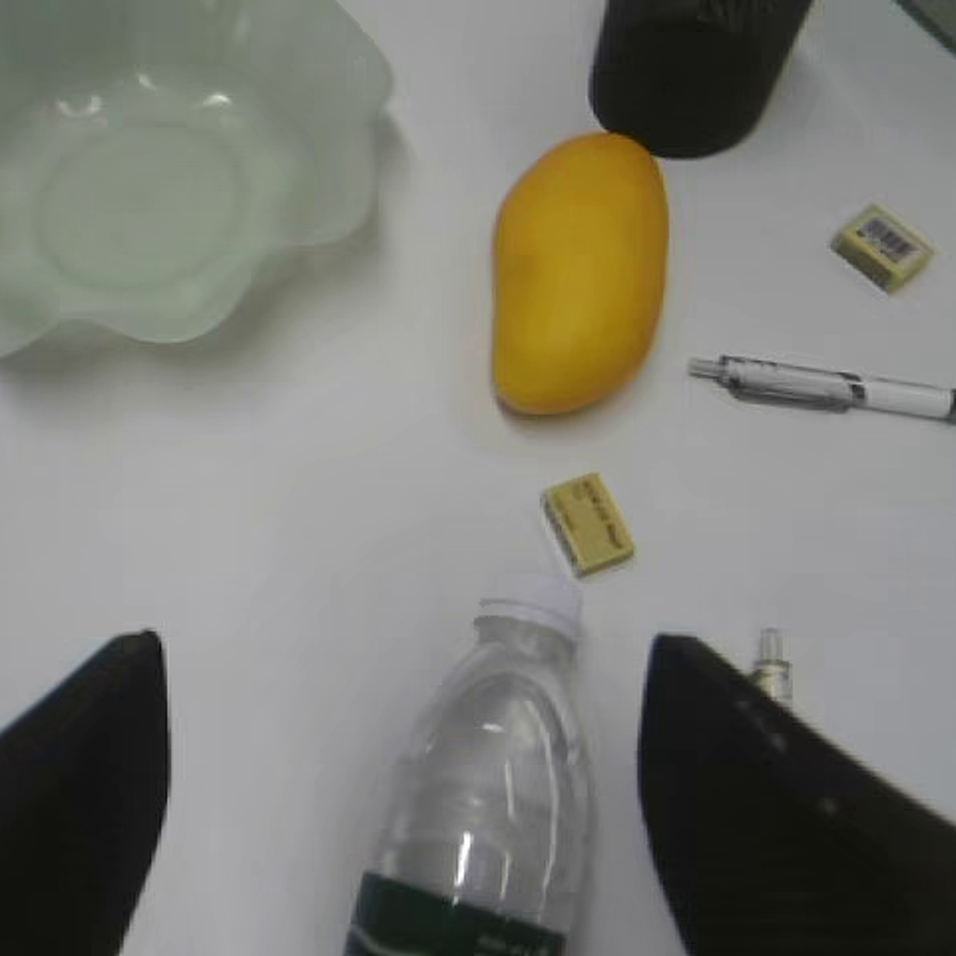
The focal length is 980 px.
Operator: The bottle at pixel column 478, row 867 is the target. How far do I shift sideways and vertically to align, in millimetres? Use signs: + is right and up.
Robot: [23, -121]
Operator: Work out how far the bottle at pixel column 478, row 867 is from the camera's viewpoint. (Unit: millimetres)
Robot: 258
